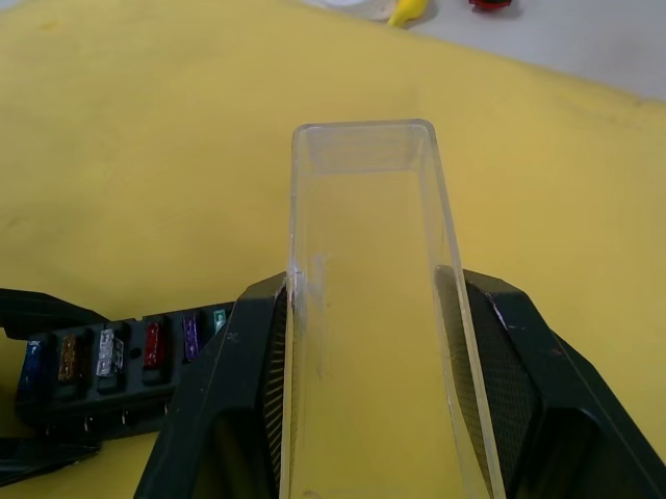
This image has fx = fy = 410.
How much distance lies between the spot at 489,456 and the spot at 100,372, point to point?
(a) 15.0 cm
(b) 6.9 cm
(a) 15.0 cm

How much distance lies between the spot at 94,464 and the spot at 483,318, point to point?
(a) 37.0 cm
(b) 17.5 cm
(b) 17.5 cm

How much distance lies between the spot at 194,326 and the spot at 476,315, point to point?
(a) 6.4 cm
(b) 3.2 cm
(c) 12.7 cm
(c) 12.7 cm

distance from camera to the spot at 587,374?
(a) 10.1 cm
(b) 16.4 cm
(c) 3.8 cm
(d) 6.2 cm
(d) 6.2 cm

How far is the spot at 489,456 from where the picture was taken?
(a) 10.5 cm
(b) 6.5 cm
(b) 6.5 cm

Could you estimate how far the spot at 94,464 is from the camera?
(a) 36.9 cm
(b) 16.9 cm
(b) 16.9 cm

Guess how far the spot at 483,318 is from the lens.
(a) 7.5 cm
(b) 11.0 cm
(a) 7.5 cm

